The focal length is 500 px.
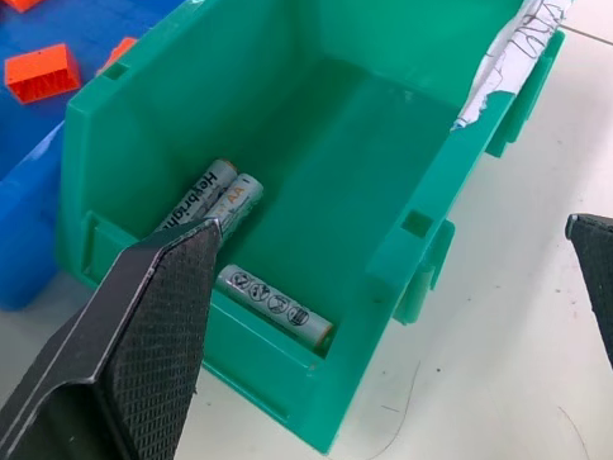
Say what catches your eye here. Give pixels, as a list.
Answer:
- green bin [426, 37]

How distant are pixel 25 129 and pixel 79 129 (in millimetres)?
115

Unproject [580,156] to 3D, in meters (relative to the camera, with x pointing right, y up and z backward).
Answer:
(0.130, 0.035, -0.230)

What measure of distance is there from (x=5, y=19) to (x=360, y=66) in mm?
213

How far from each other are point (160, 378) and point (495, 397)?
0.483ft

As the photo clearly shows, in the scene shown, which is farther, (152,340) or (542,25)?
(542,25)

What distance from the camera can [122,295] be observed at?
6.7 cm

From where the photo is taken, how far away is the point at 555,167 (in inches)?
8.96

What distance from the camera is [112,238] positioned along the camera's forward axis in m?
0.165

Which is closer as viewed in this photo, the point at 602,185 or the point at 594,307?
the point at 594,307

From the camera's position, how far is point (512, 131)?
0.672ft

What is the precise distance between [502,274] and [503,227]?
22 mm

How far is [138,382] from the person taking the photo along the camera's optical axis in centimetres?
6.4

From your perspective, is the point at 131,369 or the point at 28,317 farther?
the point at 28,317

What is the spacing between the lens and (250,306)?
187mm

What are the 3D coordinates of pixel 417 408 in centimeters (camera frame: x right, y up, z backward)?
(4.0, -6.3, -18.0)

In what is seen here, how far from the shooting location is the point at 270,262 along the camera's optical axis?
8.29 inches

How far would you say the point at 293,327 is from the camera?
0.596 feet
